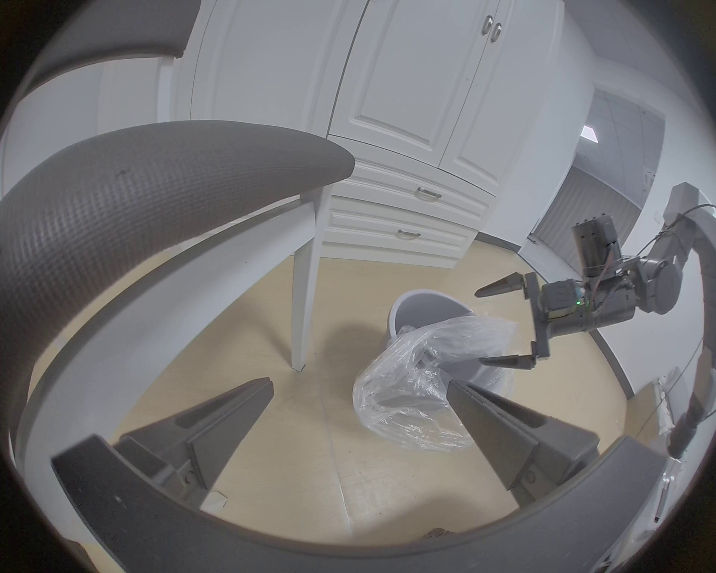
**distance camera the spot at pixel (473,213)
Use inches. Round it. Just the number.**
30

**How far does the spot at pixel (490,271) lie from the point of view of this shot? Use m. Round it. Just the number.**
1.21

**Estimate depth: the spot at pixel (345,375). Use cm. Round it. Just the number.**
45

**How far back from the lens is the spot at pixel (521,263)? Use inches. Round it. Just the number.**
67

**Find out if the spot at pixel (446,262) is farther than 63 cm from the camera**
yep

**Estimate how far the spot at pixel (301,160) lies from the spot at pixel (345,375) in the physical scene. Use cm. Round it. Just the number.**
45

